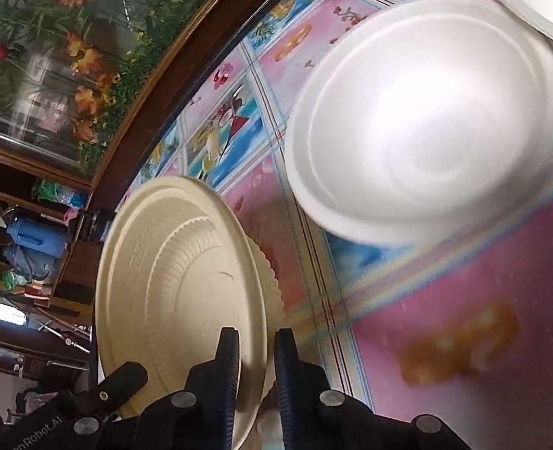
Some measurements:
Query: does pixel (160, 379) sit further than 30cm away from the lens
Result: No
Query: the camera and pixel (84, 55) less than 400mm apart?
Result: No
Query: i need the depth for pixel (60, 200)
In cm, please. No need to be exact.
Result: 125cm
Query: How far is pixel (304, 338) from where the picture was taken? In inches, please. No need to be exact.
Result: 6in
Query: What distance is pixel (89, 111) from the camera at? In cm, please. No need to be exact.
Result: 107cm
